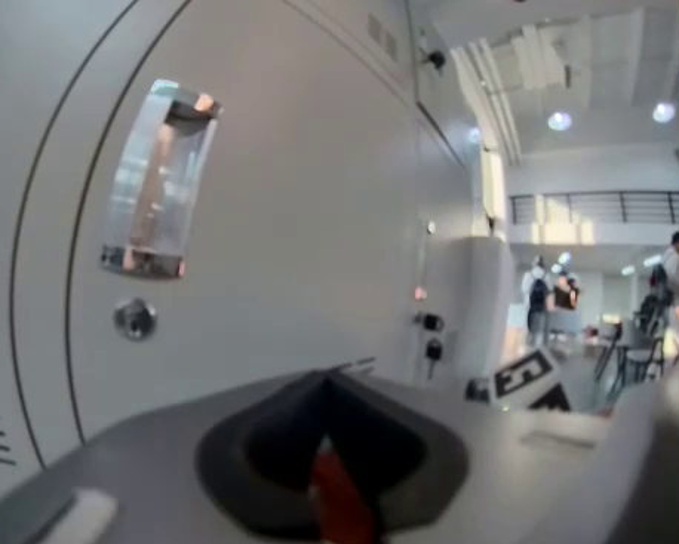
camera distance difference the point at 332,206 vs the point at 153,335 - 82 mm
the point at 482,301 observed depth - 484 mm
farther target (the point at 322,236, the point at 156,362) - the point at 322,236
the point at 258,227 depth from viewpoint - 132 mm
the point at 463,83 z distance from camera - 3079 mm
the point at 332,206–the point at 156,362 distance - 160 mm
3D dist the point at 463,83 to the point at 482,301 - 4793 mm
